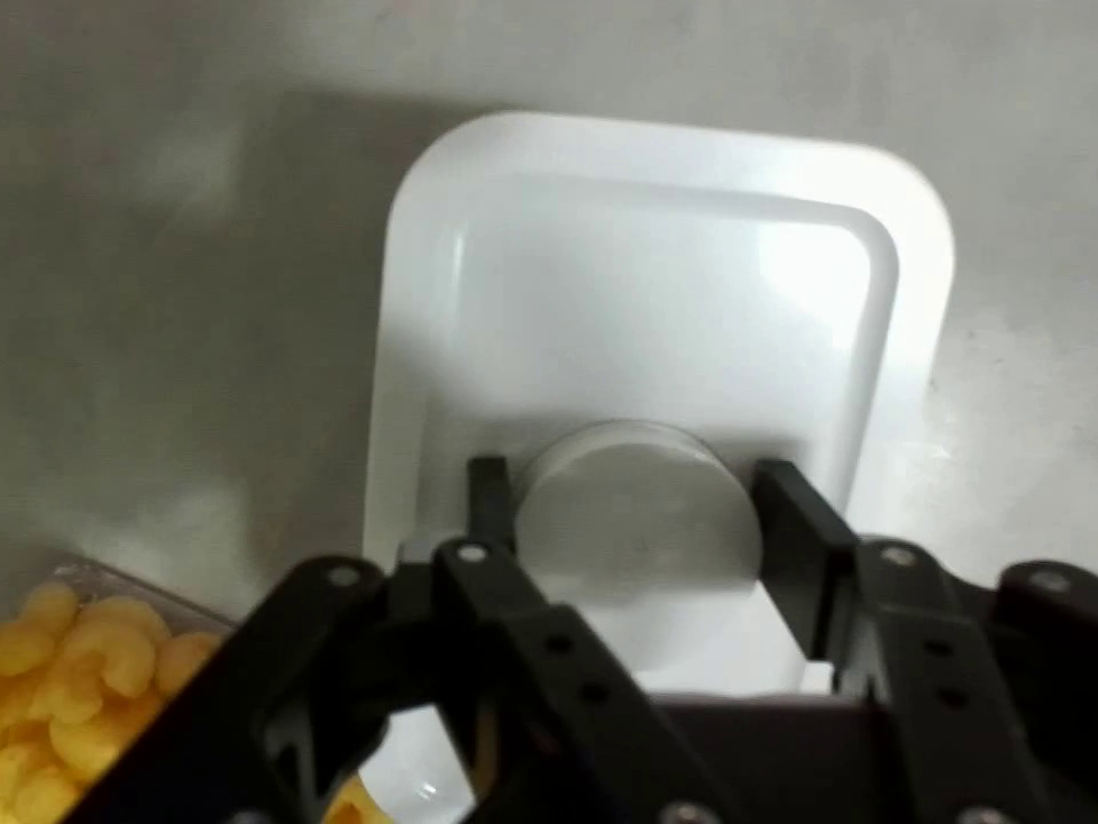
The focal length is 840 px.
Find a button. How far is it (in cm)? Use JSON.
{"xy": [639, 520], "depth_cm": 16.0}
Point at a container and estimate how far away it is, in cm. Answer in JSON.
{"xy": [62, 688], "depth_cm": 24.7}
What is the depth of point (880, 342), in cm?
16.3
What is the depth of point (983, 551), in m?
0.284
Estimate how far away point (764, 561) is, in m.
0.161
